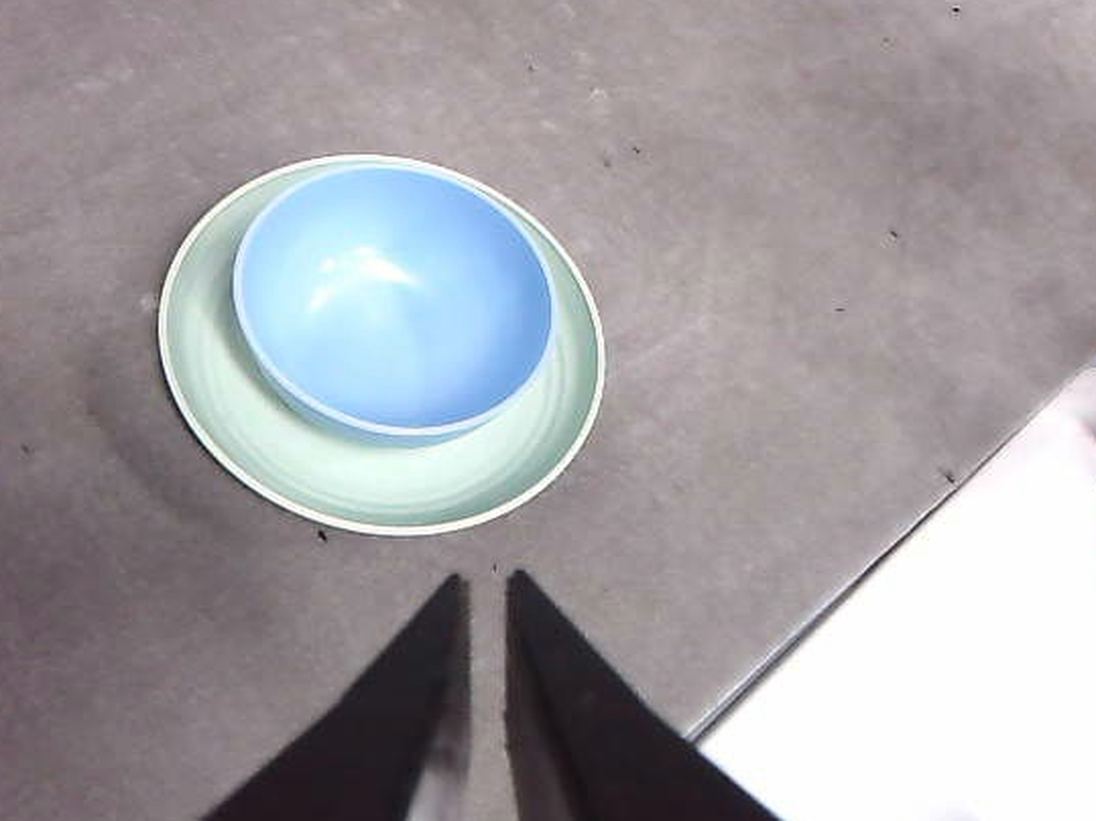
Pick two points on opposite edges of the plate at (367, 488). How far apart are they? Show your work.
Real size ~ 20.2 cm
Edges: (159, 344), (602, 344)
Apparent size = 602 - 159 = 443 px
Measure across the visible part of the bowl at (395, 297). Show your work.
Real size ~ 13.8 cm
Edges: (260, 369), (526, 236)
Apparent size = sqrt((526 - 260)**2 + (369 - 236)**2) = 297 px
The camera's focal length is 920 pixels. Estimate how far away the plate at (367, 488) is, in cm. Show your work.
Depth = focal length * real size / apparent size = 920 * 20.2 / 443 = 42.0 cm
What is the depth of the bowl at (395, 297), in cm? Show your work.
Depth = focal length * real size / apparent size = 920 * 13.8 / 297 = 42.7 cm
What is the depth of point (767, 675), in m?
0.40
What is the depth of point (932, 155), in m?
0.60
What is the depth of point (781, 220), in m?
0.54
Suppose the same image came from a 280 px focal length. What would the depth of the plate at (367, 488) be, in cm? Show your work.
Depth = focal length * real size / apparent size = 280 * 20.2 / 443 = 12.8 cm
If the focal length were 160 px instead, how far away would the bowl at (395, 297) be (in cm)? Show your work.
Depth = focal length * real size / apparent size = 160 * 13.8 / 297 = 7.4 cm
